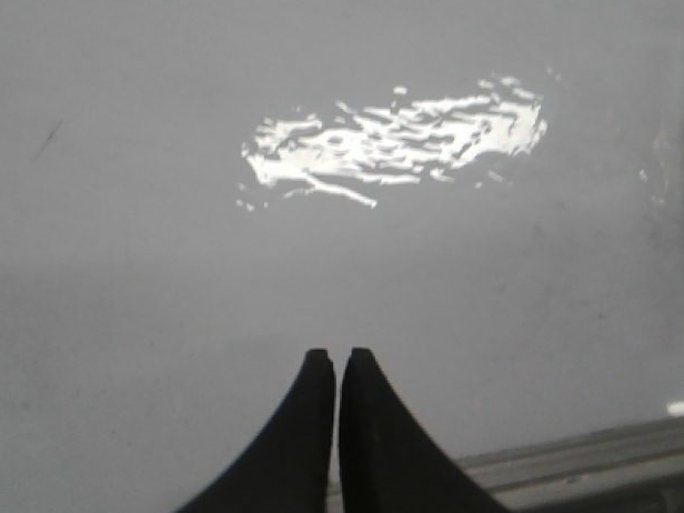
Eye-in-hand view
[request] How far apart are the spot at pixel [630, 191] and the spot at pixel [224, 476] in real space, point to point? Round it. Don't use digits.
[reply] twenty-two centimetres
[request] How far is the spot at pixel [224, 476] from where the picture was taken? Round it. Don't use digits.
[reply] seven centimetres
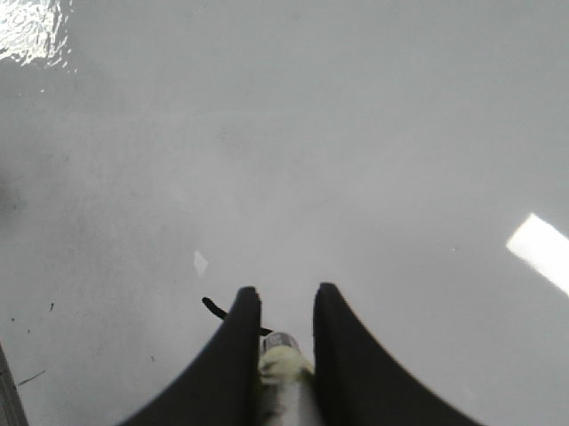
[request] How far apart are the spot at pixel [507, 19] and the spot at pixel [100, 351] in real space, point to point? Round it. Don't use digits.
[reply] twenty-five centimetres
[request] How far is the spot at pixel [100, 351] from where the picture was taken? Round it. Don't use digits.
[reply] twenty-one centimetres
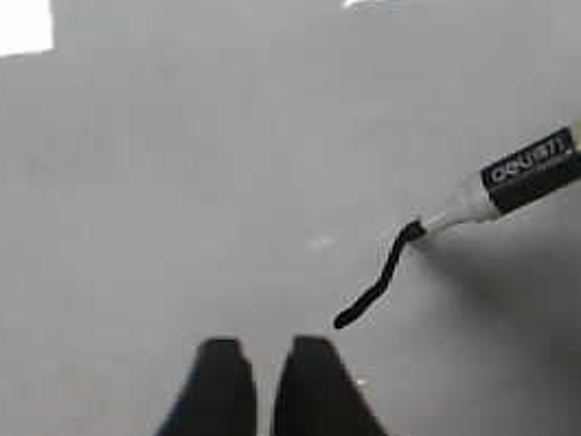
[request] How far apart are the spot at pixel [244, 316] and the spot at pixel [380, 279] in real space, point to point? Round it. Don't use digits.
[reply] five centimetres
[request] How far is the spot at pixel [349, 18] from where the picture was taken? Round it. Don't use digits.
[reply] thirty-five centimetres
